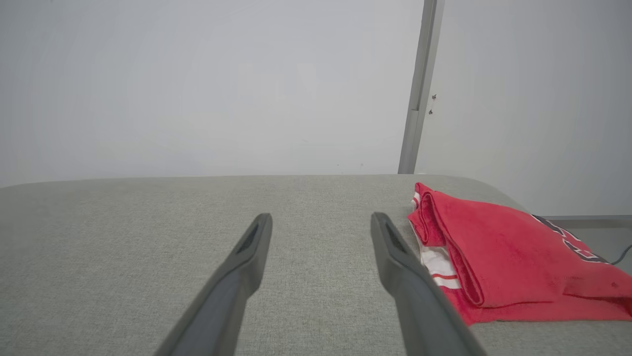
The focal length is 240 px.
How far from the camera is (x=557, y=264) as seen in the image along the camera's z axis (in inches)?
9.08

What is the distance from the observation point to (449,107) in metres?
0.670

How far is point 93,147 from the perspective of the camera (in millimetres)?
641

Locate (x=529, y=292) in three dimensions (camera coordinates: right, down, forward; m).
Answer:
(0.193, 0.105, 0.212)

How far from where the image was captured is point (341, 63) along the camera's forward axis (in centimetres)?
56.5

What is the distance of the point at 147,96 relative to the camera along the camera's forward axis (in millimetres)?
588

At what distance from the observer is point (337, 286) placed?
244 millimetres

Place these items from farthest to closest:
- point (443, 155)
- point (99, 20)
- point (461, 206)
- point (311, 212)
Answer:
point (443, 155), point (99, 20), point (311, 212), point (461, 206)

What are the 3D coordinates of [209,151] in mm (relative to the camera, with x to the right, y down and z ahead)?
(-285, -68, 656)

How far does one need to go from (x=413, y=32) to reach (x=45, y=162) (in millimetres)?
1030

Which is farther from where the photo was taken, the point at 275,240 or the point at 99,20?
the point at 99,20

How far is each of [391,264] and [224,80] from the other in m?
0.604

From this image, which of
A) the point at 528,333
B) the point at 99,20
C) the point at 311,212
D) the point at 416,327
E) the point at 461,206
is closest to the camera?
the point at 416,327

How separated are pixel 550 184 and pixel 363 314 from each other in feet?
3.022

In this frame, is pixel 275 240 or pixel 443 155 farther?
pixel 443 155

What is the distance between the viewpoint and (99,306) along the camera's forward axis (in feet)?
0.734

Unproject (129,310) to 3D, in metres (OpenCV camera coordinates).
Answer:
(-0.174, 0.126, 0.221)

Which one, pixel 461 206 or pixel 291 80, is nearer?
pixel 461 206

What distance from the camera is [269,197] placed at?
0.387m

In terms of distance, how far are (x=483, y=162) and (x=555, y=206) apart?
0.353 meters

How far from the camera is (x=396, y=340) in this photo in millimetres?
200

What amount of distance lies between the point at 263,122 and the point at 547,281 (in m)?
0.587

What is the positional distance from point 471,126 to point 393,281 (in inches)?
30.03
